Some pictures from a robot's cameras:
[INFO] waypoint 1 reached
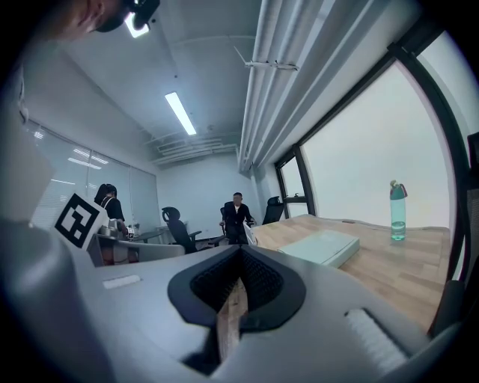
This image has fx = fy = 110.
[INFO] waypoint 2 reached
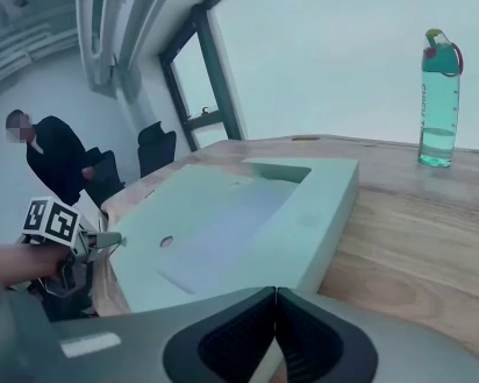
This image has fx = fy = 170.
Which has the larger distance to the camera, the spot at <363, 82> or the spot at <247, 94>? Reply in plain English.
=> The spot at <247, 94>, it's more distant.
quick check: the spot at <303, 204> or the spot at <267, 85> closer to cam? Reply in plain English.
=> It's the spot at <303, 204>.
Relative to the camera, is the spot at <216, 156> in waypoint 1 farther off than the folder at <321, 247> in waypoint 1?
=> Yes.
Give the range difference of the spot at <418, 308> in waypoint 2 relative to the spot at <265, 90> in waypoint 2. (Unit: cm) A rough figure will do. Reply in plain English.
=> About -96 cm.
